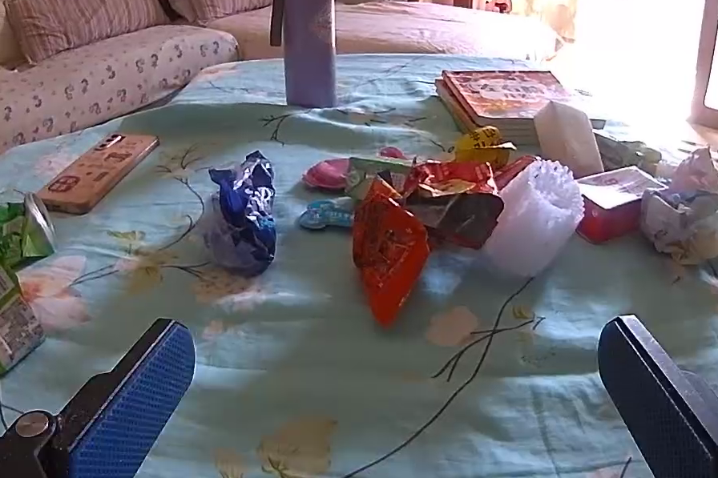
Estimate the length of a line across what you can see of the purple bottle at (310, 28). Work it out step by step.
Physical size ≈ 7.5 cm
Endpoints: (269, 28), (335, 28)
Size in the image = 335 - 269 = 66 px
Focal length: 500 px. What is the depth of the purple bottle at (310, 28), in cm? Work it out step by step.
Distance from the camera = focal length · physical size / size in the image = 500 · 7.5 / 66 = 56.8 cm
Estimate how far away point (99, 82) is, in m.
1.350
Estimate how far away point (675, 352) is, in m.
0.241
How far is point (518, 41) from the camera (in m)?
1.821
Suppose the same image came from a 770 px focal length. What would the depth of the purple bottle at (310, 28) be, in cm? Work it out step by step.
Distance from the camera = focal length · physical size / size in the image = 770 · 7.5 / 66 = 87.5 cm
